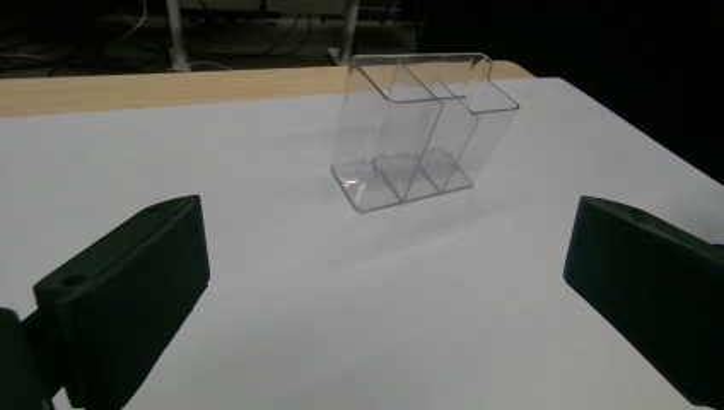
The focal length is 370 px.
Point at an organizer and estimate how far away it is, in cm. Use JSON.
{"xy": [426, 117], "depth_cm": 25.1}
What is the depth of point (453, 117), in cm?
26.1
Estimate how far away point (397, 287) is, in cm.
25.4
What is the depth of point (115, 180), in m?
0.269
